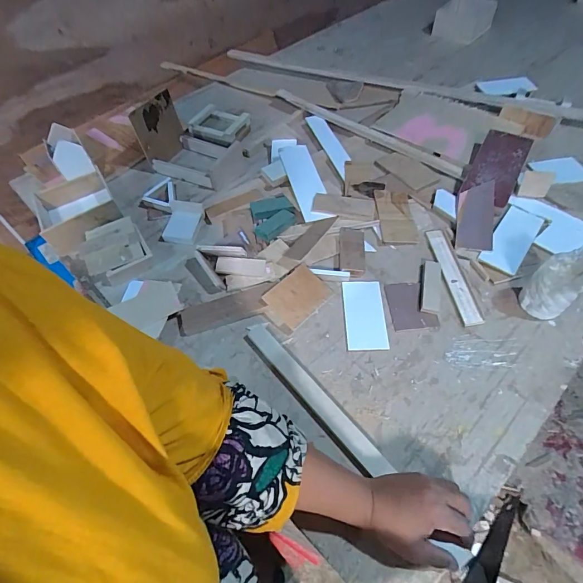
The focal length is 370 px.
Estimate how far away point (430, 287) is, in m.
0.622
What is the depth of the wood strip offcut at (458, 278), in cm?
64.3
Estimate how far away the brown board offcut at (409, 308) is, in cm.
61.5
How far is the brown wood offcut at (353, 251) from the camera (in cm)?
67.4
